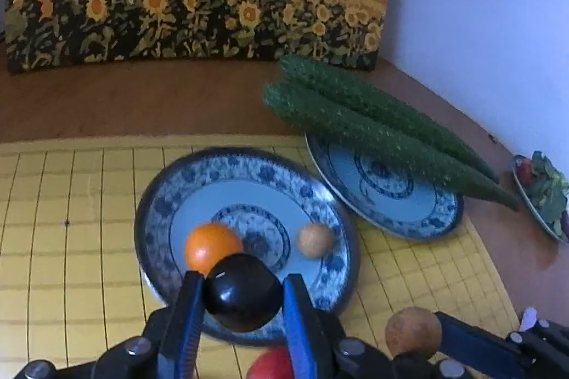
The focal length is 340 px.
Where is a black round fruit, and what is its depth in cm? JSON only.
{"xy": [240, 298], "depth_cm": 11.0}
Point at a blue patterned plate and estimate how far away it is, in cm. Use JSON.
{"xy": [171, 205], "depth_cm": 22.2}
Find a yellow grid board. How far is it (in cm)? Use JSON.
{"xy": [34, 260], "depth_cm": 17.9}
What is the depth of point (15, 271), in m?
0.171
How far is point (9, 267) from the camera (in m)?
0.171
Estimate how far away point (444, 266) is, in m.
0.251
